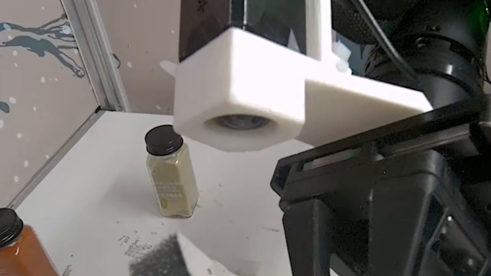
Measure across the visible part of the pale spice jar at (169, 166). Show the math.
Real size ≈ 11.0 cm
Endpoints: (160, 126), (182, 217)
Size in pixels = √((182 - 160)² + (217 - 126)²) = 94 px
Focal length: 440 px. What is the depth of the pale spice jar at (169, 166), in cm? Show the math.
Depth = focal length × real size / size in pixels = 440 × 11.0 / 94 = 51.5 cm
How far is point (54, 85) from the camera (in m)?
0.734
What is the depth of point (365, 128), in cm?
17.0
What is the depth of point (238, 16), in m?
0.111
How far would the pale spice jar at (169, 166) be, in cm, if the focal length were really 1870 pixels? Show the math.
Depth = focal length × real size / size in pixels = 1870 × 11.0 / 94 = 218.8 cm
